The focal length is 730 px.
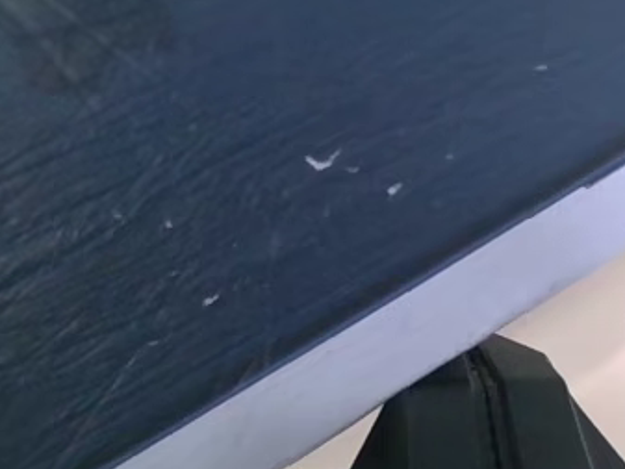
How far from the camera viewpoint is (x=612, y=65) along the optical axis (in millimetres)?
86

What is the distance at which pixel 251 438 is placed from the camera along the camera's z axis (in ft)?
0.230

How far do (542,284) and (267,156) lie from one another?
0.033 metres

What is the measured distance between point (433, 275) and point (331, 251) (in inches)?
0.45

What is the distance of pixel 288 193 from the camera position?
0.081 m

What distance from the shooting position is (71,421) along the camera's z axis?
0.248 ft

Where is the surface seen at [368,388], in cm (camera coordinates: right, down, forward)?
(0.6, 1.5, 7.2)

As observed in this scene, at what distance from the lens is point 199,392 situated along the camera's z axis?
0.077 meters

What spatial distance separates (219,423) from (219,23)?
0.042 metres

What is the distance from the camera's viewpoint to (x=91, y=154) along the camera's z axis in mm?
79

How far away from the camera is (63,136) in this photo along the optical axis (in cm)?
7.9

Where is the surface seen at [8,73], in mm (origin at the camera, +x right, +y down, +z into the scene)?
(-30, -16, 78)

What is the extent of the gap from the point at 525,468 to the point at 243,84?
0.161ft

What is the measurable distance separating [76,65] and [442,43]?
39mm

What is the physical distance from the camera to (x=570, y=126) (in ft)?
0.276

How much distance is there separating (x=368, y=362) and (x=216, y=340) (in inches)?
0.66

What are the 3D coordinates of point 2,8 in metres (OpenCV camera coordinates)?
(-0.030, -0.022, 0.079)

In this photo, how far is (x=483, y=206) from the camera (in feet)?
0.271
